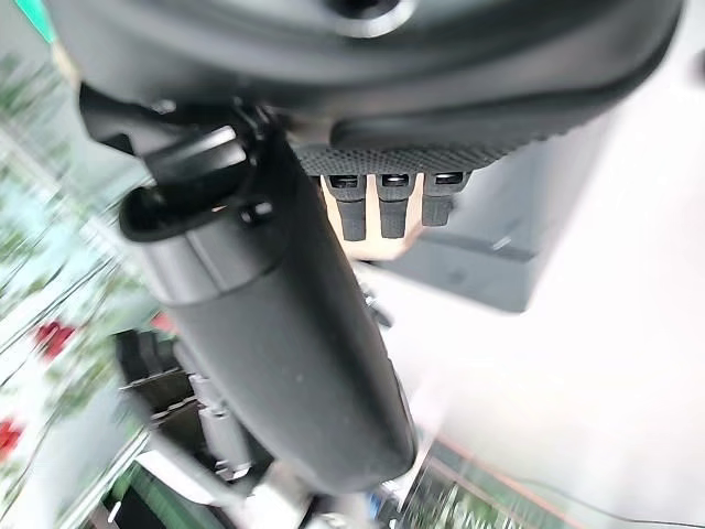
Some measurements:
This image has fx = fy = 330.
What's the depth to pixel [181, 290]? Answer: About 6.9 centimeters.
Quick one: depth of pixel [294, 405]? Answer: Its depth is about 8.9 centimeters.
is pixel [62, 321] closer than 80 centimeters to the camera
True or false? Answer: False
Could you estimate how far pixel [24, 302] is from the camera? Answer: Looks like 105.6 centimeters.
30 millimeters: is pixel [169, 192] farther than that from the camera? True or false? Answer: True
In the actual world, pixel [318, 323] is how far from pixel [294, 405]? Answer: Looks like 2.7 centimeters.
